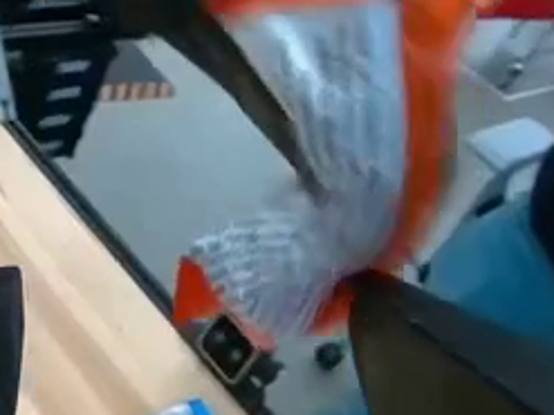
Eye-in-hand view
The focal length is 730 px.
Point (x=346, y=3) or point (x=66, y=93): which one is farther away from the camera?
point (x=66, y=93)
Point (x=5, y=344) — depth?
8.9 centimeters
Roughly how far is point (x=288, y=45) from point (x=429, y=68) in the actual scene?
1.7 centimeters
How far off is point (x=319, y=34) from whoever took this picture?
9.1 centimeters
How far does point (x=288, y=45) lie from the point of view of this shot?
9.2 centimeters
